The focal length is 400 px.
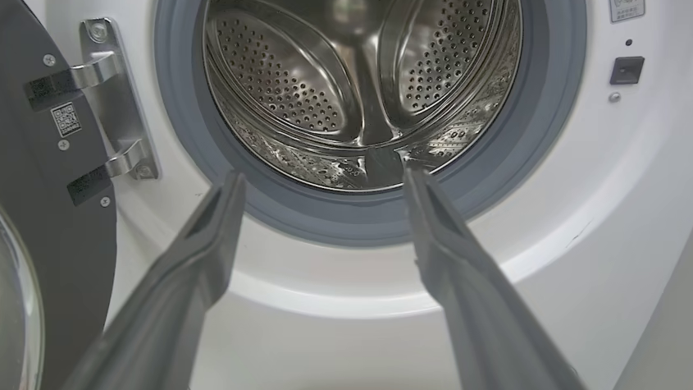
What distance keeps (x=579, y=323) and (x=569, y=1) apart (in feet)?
1.130

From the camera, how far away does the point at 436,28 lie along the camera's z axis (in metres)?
0.667

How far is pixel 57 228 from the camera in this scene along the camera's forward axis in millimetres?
283

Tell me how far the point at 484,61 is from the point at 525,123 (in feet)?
1.256

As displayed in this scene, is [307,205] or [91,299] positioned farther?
[307,205]

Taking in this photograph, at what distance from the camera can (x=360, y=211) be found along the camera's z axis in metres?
0.441

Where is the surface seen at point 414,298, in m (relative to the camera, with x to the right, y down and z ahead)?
(0.073, 0.111, 0.457)

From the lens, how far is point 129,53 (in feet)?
1.017

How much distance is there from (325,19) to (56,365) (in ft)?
1.880

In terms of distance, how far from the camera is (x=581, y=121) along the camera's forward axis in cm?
35.1

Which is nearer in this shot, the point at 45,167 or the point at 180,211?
the point at 45,167

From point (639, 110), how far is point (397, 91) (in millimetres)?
433

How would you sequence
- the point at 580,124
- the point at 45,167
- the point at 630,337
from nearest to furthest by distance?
the point at 45,167 < the point at 580,124 < the point at 630,337

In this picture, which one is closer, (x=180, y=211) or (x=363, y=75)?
(x=180, y=211)

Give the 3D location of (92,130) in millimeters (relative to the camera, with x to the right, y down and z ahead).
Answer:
(-189, -48, 292)

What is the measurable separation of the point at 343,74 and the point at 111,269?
500 millimetres

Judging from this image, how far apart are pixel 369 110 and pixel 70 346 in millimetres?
576

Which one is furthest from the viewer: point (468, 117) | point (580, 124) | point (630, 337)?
point (468, 117)

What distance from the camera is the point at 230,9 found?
0.642 m

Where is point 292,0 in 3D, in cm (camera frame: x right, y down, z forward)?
(-8.8, -31.3, 62.6)

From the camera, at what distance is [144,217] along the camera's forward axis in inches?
15.33

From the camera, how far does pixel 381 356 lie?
0.493 meters

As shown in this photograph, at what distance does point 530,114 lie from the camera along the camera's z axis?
1.156ft
